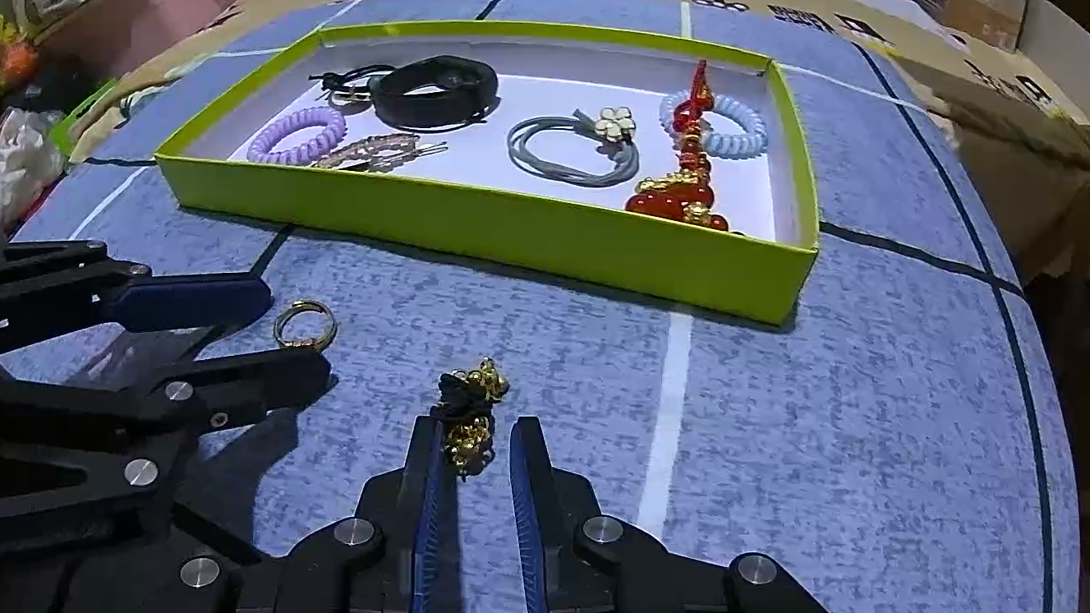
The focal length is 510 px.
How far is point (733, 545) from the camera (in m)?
0.102
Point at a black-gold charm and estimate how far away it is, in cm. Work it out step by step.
Position in the image: (470, 413)
Edge pixels: (432, 408), (494, 422)
Apparent span = sqrt((494 - 432)^2 + (422 - 408)^2) = 64 px
Real span: about 1.7 cm
Depth = focal length * real span / apparent span = 510 * 1.7 / 64 = 13.5 cm
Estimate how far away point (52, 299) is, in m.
0.115
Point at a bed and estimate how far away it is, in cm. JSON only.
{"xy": [845, 413], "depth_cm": 11.8}
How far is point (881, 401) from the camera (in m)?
0.117
